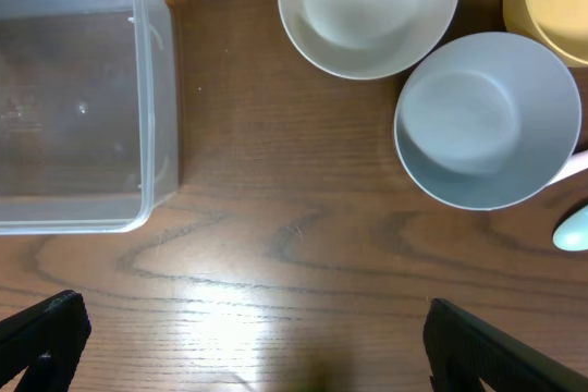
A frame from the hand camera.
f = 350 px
Measure how far the white bowls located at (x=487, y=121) is from the gripper's fingertips. Report lengths in cm. Number only.

28.0

Estimate the left/right move needed to align the gripper with the spoon. Report lengths in cm. Number only. Use signs: + is right.

+25.9

I need the approach-axis distance from the fingertips to the spoon. Report lengths in cm. Number only.

16.8

